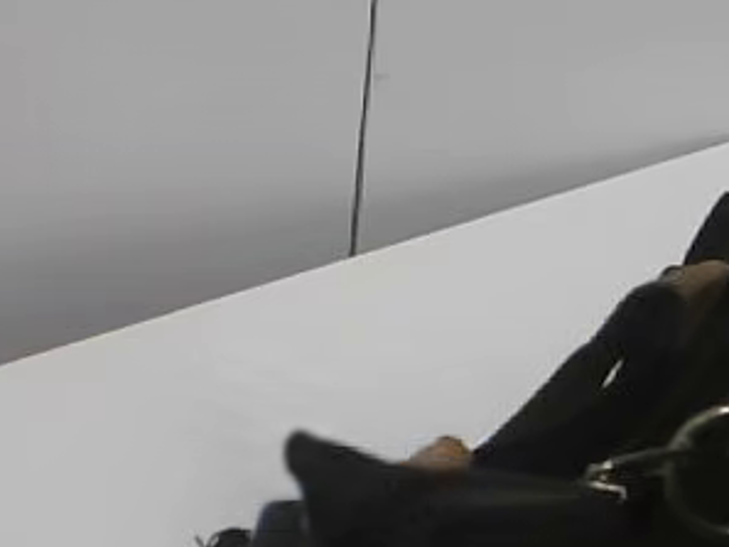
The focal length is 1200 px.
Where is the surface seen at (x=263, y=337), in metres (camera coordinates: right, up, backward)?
(-0.051, -0.032, -0.605)

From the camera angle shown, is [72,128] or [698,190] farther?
[698,190]

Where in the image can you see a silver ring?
(705, 464)

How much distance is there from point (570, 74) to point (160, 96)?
285mm

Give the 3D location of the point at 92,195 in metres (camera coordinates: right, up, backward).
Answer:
(-0.141, 0.041, -0.621)

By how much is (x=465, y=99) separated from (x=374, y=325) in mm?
183

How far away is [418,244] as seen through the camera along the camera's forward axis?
0.693 meters

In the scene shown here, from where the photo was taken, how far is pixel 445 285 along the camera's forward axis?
659mm

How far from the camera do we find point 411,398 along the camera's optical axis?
571 millimetres

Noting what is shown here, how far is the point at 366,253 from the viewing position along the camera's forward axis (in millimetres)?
682

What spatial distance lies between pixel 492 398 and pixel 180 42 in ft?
0.776

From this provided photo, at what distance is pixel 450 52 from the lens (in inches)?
27.84

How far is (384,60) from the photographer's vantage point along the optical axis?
68.4cm

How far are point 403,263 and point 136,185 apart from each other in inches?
6.05

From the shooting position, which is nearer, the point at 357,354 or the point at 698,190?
the point at 357,354

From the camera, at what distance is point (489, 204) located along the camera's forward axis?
2.592 feet

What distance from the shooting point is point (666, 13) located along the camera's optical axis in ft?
2.597
